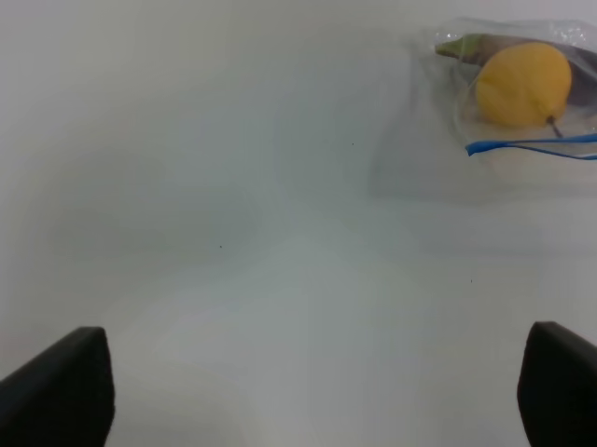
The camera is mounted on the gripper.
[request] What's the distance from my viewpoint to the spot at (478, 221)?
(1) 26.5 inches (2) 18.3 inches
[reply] (2) 18.3 inches
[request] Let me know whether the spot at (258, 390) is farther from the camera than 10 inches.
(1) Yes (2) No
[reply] (1) Yes
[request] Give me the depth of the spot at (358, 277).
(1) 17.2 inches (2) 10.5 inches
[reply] (1) 17.2 inches
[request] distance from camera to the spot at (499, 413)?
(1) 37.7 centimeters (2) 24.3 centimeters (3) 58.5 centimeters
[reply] (1) 37.7 centimeters
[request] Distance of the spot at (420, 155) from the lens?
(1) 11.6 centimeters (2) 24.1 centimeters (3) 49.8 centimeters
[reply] (3) 49.8 centimeters
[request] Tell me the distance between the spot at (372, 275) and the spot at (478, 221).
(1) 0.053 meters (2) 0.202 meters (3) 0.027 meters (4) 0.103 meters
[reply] (4) 0.103 meters
